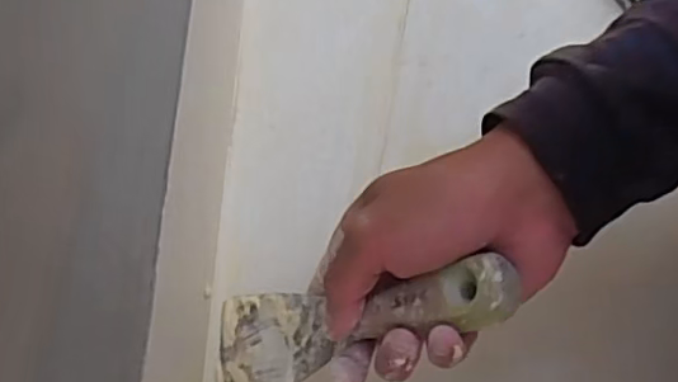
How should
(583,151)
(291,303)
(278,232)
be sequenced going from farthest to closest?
(278,232) → (291,303) → (583,151)

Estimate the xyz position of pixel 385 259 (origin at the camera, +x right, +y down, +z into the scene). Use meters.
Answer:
(0.019, 0.029, 0.309)

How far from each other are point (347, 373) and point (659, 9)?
0.207 m

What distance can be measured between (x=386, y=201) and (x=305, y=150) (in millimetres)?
175

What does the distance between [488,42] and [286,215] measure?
186 millimetres

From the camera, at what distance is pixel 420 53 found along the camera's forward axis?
0.508 metres

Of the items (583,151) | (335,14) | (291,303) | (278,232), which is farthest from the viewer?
(335,14)

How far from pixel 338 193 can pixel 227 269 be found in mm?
86

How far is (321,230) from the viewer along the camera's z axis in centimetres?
47.2

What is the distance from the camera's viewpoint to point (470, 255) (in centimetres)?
30.3

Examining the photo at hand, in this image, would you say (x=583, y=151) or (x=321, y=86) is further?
(x=321, y=86)

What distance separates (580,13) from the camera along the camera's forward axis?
0.517m

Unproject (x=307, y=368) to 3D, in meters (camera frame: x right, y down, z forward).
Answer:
(-0.016, 0.090, 0.372)

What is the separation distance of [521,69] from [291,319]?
0.783 ft

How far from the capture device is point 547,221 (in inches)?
11.82

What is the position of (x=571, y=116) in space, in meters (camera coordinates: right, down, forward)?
(0.092, -0.030, 0.290)

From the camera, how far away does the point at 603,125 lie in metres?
0.288

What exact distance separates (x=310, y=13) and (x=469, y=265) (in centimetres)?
27.0

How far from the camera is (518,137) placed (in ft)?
0.965

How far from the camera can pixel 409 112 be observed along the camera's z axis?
49.3 centimetres

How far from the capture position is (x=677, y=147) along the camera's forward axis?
0.297 metres

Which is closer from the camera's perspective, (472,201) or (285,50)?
(472,201)

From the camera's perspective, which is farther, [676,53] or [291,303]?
[291,303]
